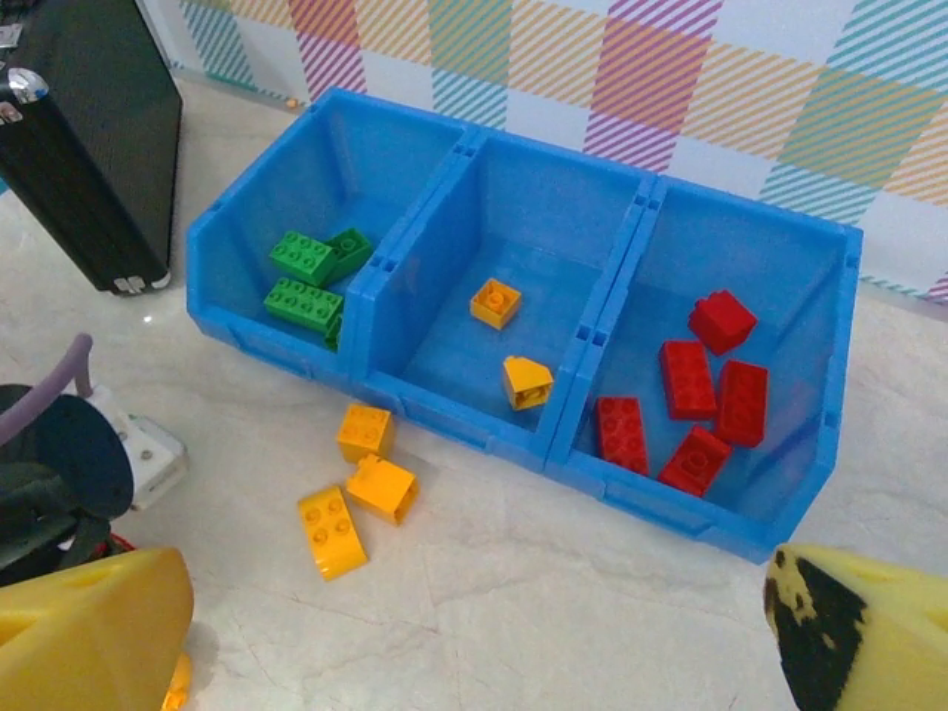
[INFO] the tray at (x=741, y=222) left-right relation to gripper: Right.
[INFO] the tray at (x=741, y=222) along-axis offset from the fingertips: 0.377 meters.
